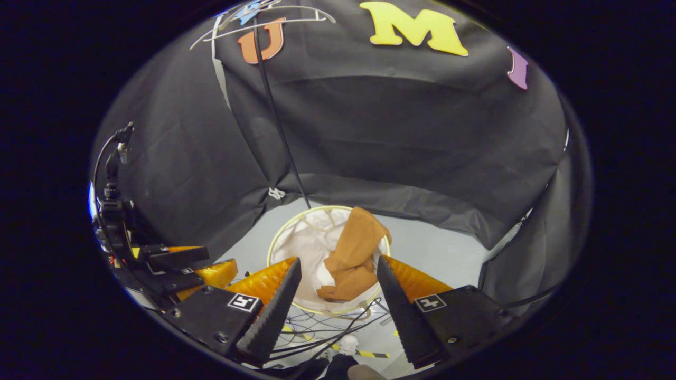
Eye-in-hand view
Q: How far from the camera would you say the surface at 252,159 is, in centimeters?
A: About 86.3 cm
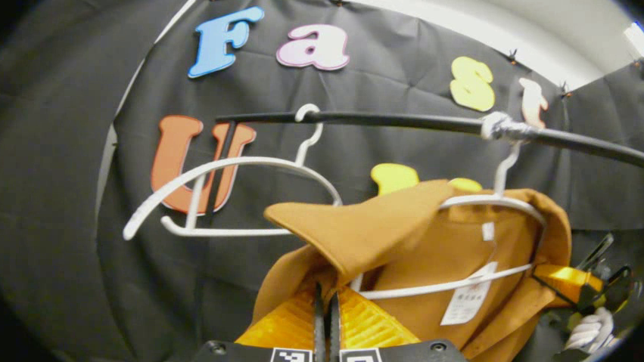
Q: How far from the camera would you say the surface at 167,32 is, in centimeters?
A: About 55.2 cm
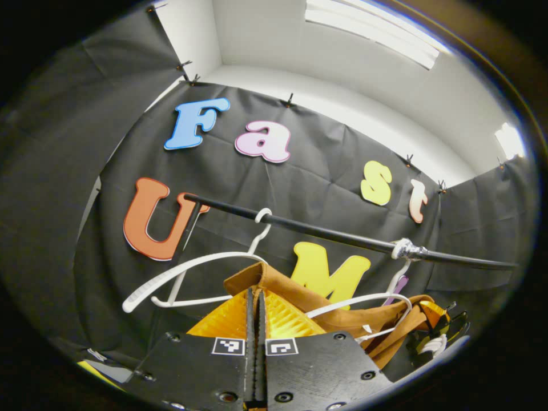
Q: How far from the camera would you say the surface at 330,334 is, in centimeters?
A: About 6.3 cm
